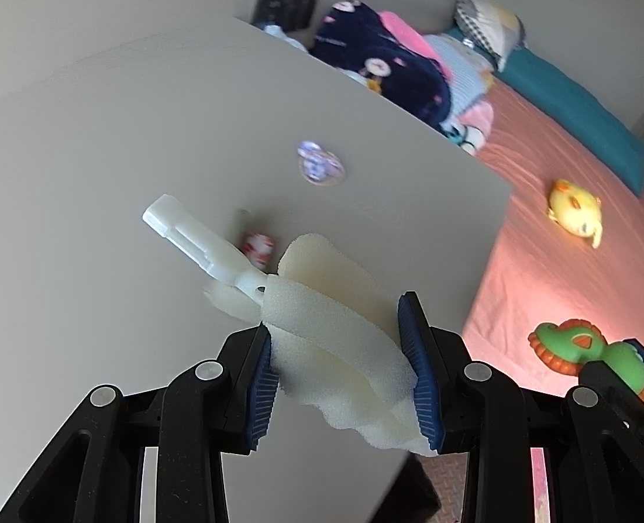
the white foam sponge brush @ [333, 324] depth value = 9.5 centimetres
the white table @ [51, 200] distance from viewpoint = 21.4 centimetres
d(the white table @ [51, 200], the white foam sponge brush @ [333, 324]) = 24.6 centimetres
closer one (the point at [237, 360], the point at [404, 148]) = the point at [237, 360]
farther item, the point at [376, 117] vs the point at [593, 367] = the point at [376, 117]
